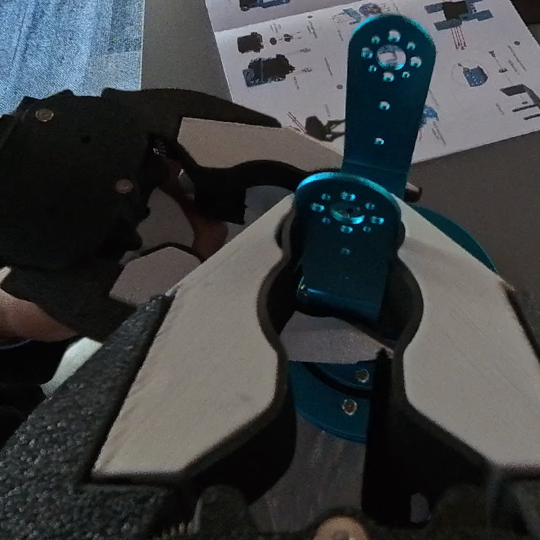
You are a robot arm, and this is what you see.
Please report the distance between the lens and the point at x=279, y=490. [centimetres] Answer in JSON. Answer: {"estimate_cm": 26.9}
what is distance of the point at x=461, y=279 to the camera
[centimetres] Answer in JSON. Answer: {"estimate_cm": 9.2}
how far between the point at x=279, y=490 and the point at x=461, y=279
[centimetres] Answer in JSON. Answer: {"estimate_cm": 21.7}
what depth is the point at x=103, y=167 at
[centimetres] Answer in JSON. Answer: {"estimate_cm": 18.1}
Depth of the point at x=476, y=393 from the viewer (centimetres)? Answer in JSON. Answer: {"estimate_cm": 7.0}
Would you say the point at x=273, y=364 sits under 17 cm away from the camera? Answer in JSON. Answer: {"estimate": true}
